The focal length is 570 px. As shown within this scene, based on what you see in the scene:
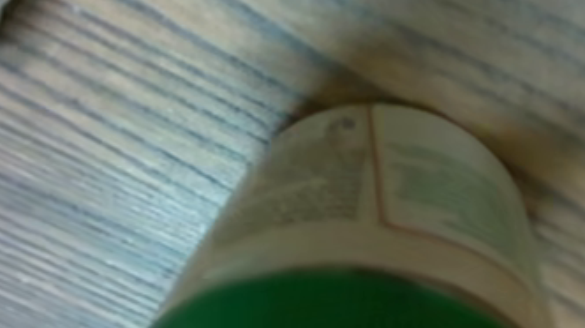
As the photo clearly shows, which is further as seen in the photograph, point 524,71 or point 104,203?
point 104,203

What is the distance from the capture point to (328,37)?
0.393ft

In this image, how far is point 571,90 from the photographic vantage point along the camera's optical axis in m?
0.11

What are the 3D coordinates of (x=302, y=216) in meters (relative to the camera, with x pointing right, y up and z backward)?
(0.002, -0.007, -0.082)

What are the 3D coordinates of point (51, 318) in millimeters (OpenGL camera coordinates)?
(-69, -46, -177)

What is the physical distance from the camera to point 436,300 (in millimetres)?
66

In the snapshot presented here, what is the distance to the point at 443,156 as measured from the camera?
0.10 meters

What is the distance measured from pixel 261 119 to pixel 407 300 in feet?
0.24

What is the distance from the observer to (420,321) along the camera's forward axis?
0.205 feet

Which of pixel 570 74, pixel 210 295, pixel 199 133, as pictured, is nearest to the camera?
pixel 210 295

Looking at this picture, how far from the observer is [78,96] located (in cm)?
14.0

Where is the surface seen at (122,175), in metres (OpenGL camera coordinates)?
(-0.041, -0.003, -0.147)

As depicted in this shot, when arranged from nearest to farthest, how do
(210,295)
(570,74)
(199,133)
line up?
(210,295) < (570,74) < (199,133)

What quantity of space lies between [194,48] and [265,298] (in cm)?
7.5

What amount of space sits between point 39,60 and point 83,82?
0.034 feet

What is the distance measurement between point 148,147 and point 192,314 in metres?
0.08

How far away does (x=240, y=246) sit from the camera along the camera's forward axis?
8.0 cm

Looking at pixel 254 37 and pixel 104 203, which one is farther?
pixel 104 203

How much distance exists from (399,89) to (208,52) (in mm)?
41

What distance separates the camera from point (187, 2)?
0.12 metres

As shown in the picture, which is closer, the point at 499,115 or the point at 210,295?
the point at 210,295

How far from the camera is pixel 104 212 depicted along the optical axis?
15.4cm

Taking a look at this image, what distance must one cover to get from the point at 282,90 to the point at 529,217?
0.208 feet
